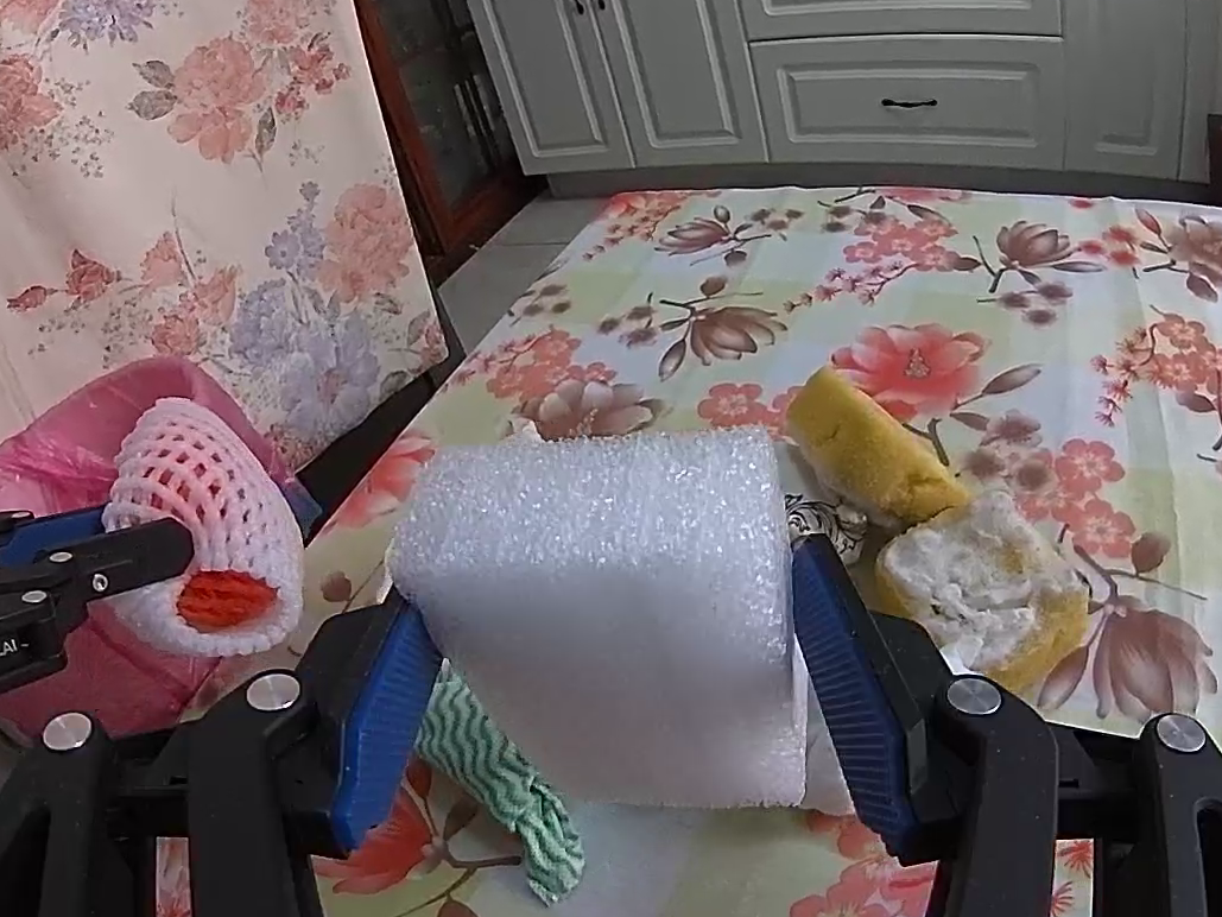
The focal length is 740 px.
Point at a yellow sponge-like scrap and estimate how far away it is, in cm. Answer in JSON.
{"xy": [858, 448], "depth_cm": 22.6}
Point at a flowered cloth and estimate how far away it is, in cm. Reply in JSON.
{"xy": [26, 100], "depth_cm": 37.8}
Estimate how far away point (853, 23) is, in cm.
145.3
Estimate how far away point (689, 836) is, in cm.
19.4
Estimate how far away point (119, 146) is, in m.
0.47
